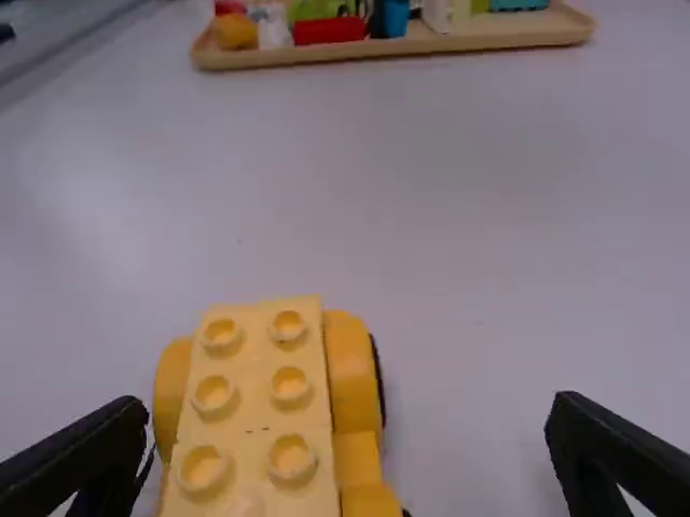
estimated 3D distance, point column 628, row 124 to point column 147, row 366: 30 centimetres
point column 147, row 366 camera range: 15 centimetres
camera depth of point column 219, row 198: 22 centimetres
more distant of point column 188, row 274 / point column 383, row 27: point column 383, row 27
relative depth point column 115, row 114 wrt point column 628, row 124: 6 centimetres
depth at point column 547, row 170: 23 centimetres
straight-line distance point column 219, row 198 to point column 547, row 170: 18 centimetres
